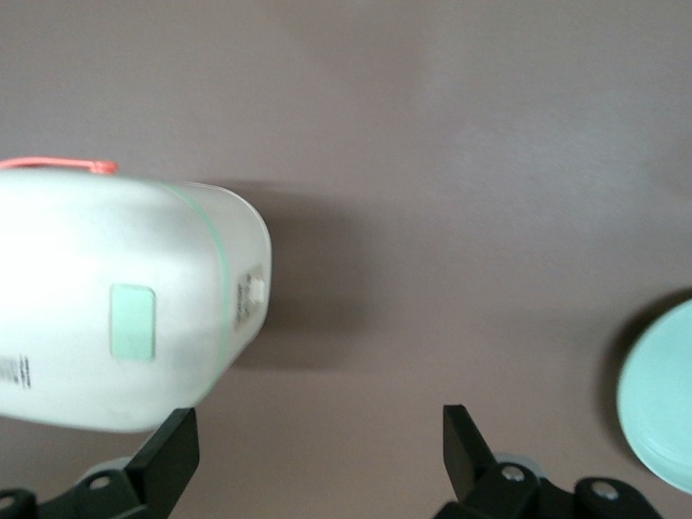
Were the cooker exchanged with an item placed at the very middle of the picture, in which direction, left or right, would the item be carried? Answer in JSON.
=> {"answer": "left"}
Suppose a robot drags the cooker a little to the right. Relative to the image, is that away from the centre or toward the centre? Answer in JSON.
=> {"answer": "toward the centre"}
